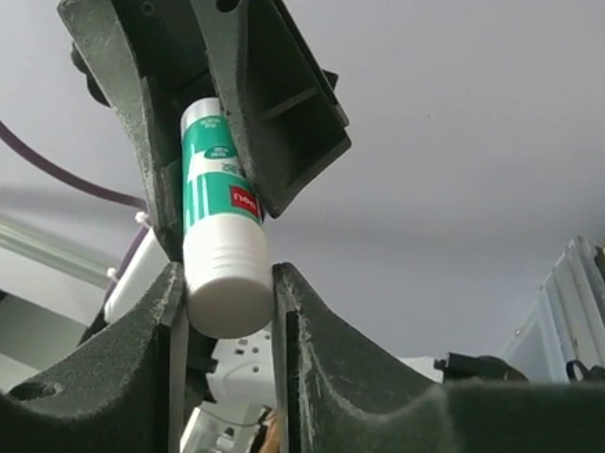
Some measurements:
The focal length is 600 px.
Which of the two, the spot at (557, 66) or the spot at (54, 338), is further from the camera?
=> the spot at (54, 338)
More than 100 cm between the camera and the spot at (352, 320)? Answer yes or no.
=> no
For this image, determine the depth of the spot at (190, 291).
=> 12.6 cm
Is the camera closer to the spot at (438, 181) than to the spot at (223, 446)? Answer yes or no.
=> yes
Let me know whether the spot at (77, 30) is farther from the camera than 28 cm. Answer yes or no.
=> no
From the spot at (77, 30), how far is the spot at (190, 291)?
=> 13.2 cm
